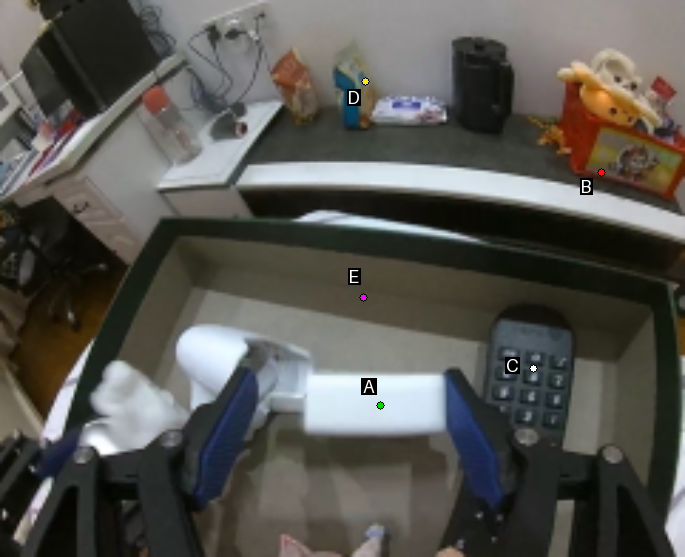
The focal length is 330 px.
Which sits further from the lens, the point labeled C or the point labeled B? the point labeled B
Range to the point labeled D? 759 mm
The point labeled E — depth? 172 mm
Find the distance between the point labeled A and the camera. 105 mm
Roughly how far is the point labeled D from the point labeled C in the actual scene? 852 mm
